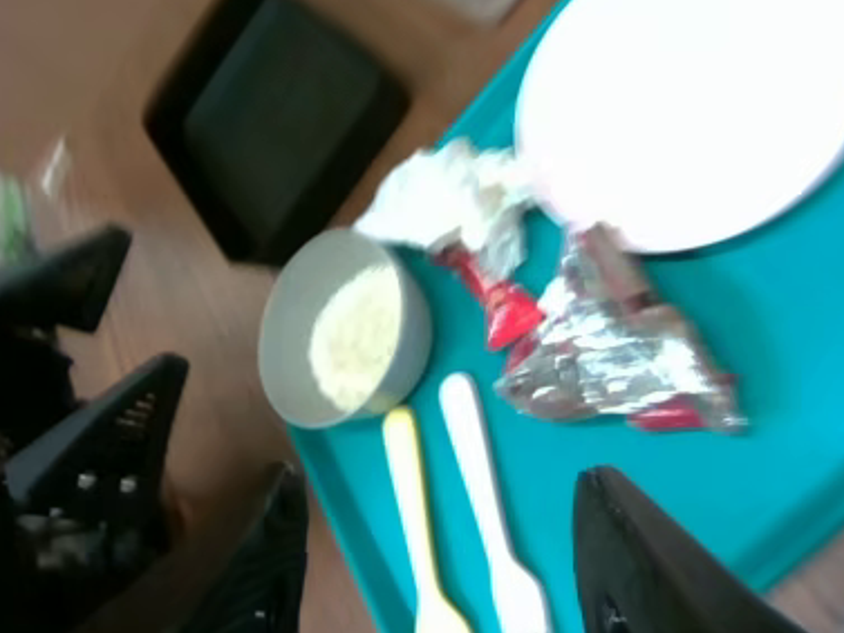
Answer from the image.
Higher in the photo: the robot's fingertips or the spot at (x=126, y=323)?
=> the spot at (x=126, y=323)
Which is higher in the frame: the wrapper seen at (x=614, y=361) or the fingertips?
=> the wrapper seen at (x=614, y=361)
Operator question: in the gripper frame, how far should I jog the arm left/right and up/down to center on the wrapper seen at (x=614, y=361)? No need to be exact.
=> 0.08m to the right, then 0.12m down
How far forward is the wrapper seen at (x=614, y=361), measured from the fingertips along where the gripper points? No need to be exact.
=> approx. 0.21m
